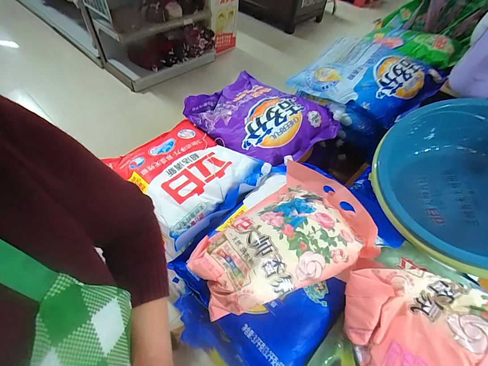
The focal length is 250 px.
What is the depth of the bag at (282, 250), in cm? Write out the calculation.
Opposite edges: (210, 319), (350, 191)
Real span: about 38.1 cm
Apparent span = sqrt((350 - 210)^2 + (319 - 191)^2) = 190 px
Distance from the camera = focal length * real span / apparent span = 250 * 38.1 / 190 = 50.1 cm
